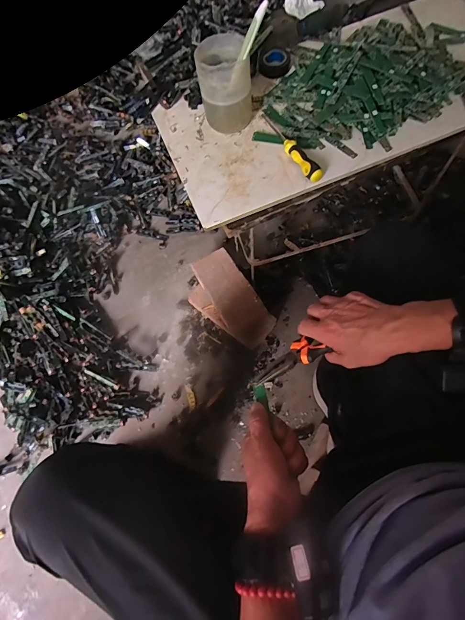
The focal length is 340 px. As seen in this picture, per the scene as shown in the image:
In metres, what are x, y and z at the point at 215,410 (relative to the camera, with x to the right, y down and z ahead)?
(-0.040, 0.235, 0.798)

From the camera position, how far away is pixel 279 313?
0.877 meters

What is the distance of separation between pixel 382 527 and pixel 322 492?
174 mm

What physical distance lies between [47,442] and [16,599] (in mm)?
296

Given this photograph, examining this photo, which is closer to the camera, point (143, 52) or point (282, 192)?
point (282, 192)

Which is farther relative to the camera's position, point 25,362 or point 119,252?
point 119,252

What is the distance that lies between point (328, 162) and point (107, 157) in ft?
2.633

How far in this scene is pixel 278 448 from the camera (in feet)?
1.219

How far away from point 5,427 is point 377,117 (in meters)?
0.983

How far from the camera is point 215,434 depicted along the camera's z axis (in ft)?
2.587

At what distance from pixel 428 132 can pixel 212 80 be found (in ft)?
1.071

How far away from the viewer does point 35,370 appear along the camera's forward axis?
836mm

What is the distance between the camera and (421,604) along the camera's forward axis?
0.236 metres

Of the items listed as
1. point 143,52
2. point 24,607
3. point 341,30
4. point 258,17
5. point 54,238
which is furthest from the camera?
point 143,52

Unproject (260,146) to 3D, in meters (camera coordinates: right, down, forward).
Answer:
(0.043, -0.251, 0.520)

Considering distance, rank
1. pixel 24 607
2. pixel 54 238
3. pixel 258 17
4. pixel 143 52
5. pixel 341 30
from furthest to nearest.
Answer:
pixel 143 52 > pixel 54 238 > pixel 24 607 > pixel 341 30 > pixel 258 17

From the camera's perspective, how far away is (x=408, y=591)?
0.245 metres

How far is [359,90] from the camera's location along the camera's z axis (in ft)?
1.644

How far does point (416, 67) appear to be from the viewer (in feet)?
1.665

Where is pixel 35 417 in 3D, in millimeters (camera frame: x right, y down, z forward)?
(-452, 247, 779)

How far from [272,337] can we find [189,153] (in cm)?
48.4

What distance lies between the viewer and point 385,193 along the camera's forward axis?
3.006 ft

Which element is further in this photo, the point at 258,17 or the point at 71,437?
the point at 71,437
